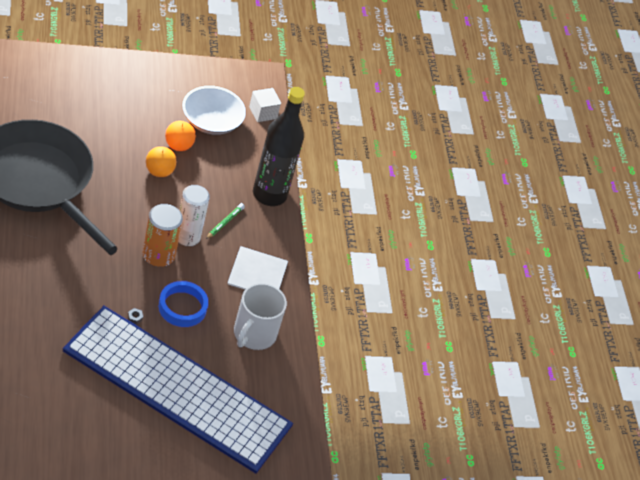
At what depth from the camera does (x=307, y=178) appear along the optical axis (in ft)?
14.072

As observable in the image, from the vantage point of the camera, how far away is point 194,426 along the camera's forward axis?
2.618 m

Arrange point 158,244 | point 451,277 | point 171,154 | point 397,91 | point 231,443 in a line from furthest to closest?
point 397,91 → point 451,277 → point 171,154 → point 158,244 → point 231,443

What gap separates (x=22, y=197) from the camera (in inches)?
113.96

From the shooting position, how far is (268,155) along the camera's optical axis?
2923 millimetres

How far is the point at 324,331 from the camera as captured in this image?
3.931m

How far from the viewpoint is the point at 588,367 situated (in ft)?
13.259

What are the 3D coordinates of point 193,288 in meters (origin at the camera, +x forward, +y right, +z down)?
(2.813, -0.249, 0.095)

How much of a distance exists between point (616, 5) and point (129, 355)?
3042 millimetres

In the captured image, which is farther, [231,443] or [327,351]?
[327,351]

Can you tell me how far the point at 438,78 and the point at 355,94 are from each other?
31.3cm

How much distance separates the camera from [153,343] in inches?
106.86

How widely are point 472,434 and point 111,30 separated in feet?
5.724

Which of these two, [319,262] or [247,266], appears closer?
[247,266]

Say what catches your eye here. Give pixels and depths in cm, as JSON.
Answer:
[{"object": "mug", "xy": [259, 316], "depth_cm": 282.4}, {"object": "block", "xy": [265, 105], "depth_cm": 314.6}]

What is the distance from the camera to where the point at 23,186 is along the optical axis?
291.4cm

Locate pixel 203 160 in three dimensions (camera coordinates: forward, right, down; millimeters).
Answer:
(3068, -250, -170)

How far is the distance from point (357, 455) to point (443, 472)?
0.753ft
